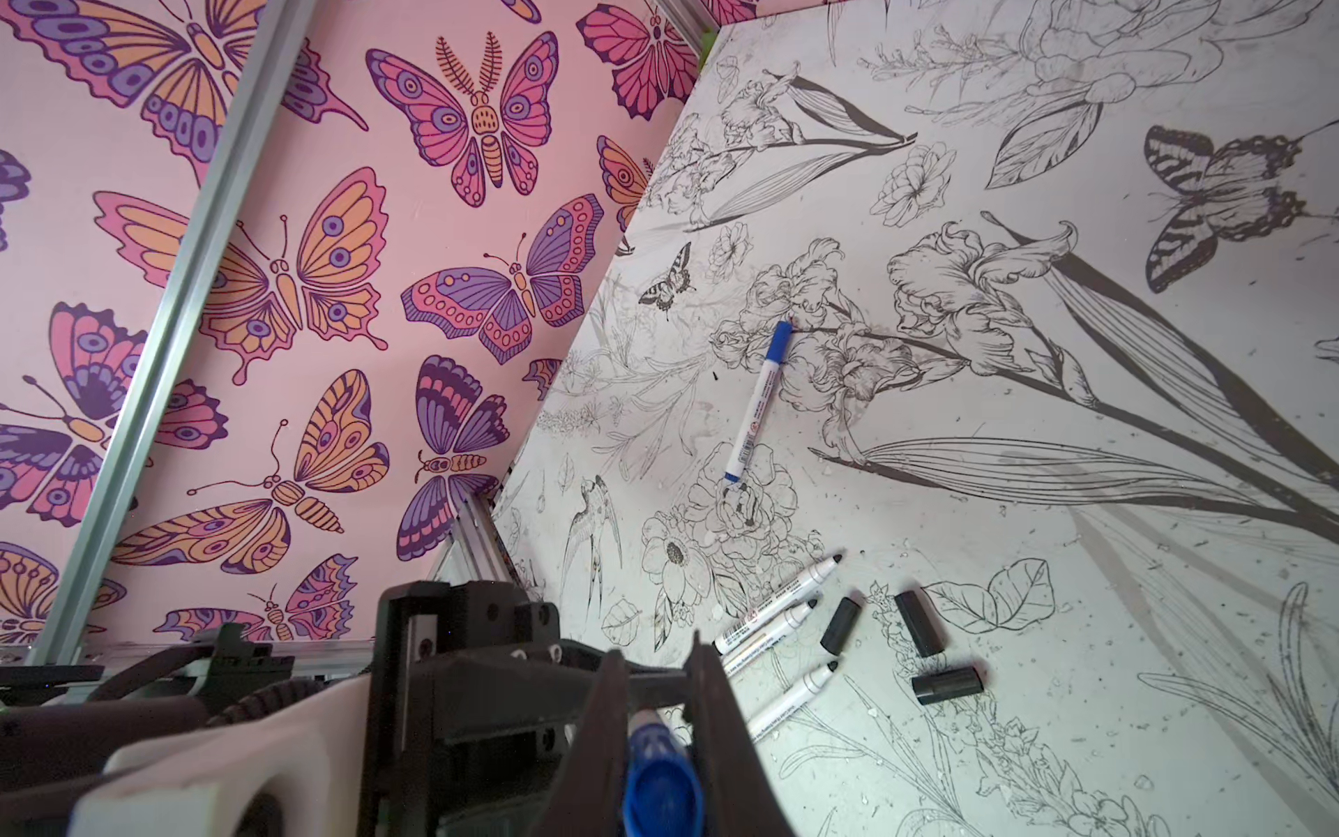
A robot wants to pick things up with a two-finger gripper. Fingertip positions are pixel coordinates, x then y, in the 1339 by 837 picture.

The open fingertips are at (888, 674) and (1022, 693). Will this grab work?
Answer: Yes

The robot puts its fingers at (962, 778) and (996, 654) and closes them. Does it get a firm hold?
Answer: No

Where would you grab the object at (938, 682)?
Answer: [[900, 701], [1005, 666]]

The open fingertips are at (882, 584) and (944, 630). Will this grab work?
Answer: No

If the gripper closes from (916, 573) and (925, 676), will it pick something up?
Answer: No

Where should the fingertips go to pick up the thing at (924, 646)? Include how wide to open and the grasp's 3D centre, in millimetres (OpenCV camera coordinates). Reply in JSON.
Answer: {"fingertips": [[894, 633], [948, 612]], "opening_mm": 35, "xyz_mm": [163, 124, 290]}

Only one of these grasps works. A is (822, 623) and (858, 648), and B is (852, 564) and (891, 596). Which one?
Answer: A

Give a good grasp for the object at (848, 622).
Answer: [[826, 610], [864, 643]]

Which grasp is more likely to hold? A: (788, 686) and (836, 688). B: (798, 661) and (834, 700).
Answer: B

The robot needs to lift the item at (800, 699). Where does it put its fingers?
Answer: [[796, 662], [824, 716]]

